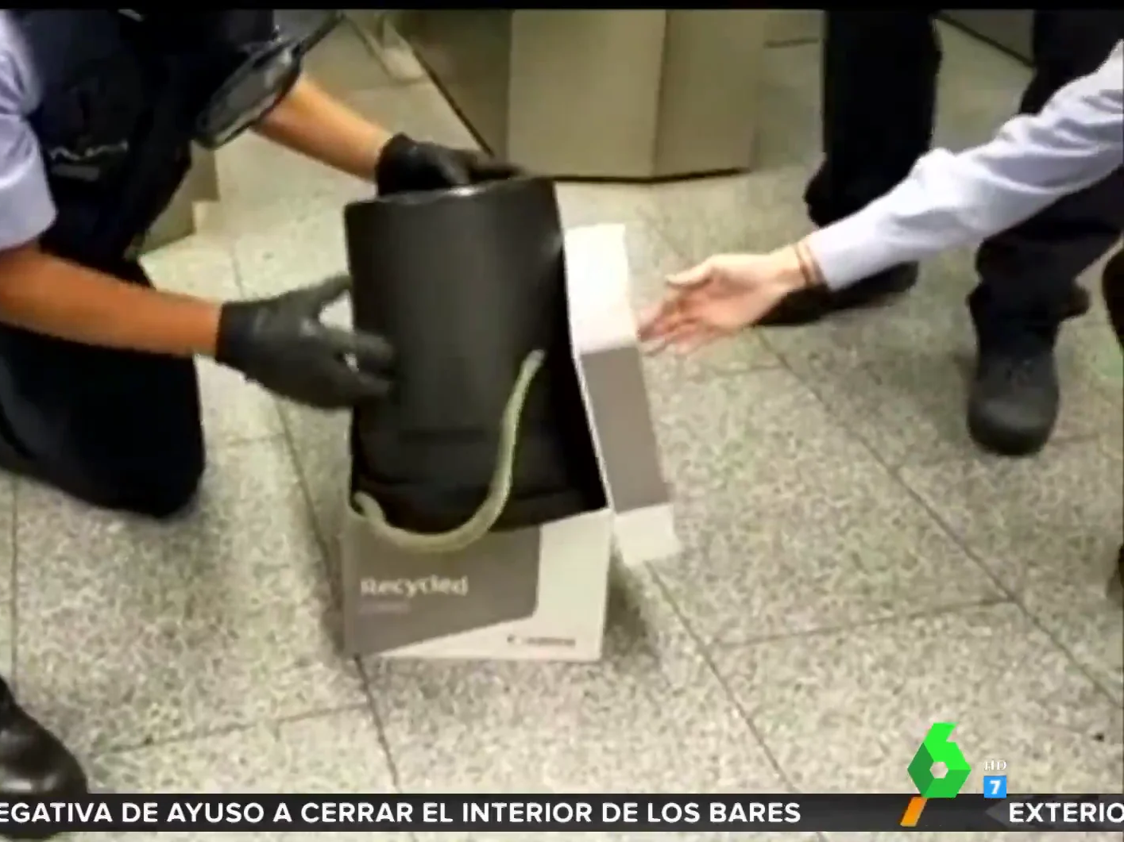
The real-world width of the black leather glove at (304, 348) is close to 13 cm.
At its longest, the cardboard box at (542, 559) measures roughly 51 cm.
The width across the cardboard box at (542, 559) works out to 33 cm.
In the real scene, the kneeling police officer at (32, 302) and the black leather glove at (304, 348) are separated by 29 cm, point to point.
